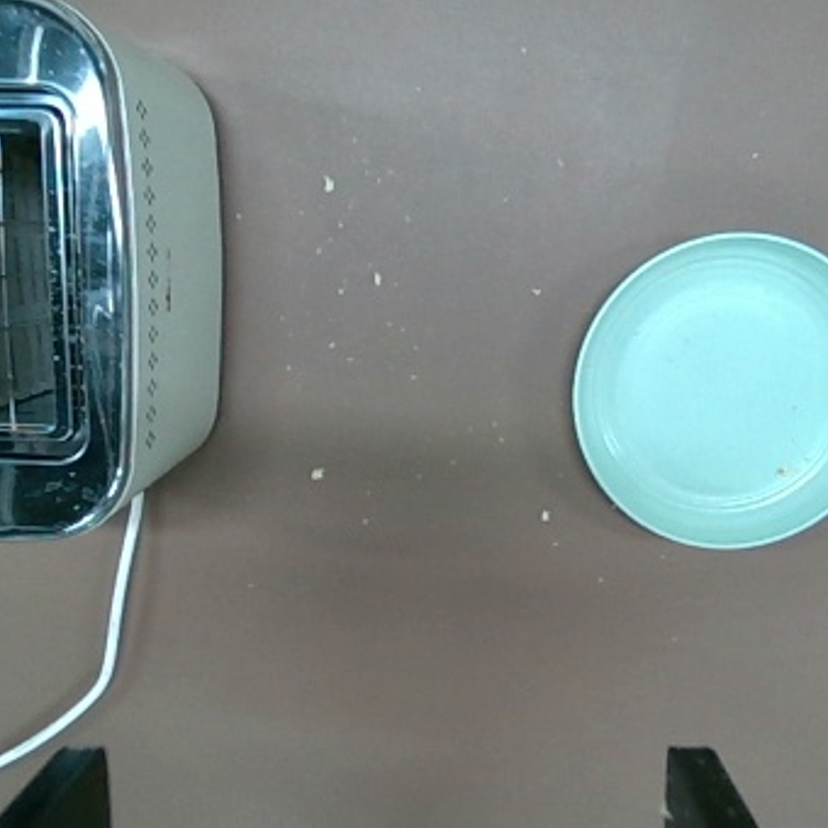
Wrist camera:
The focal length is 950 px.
TCP correction for the toaster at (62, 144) ... Left 15.7 cm and up 15.5 cm
the toaster camera range ... 40.4 cm
